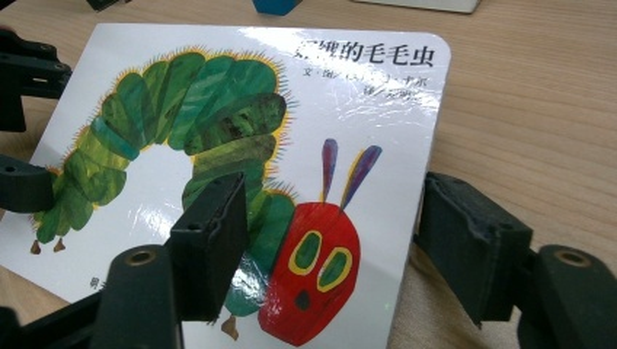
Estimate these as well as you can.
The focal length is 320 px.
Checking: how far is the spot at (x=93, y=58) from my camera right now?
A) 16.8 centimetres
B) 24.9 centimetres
A
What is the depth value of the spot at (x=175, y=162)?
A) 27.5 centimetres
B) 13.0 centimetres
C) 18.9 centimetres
B
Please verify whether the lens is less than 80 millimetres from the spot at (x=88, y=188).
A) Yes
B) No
B
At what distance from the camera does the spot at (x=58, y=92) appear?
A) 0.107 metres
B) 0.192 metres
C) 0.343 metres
B
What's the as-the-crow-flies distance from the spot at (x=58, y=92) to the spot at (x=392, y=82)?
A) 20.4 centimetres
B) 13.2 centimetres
A
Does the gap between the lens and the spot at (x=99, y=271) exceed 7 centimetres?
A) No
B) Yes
B
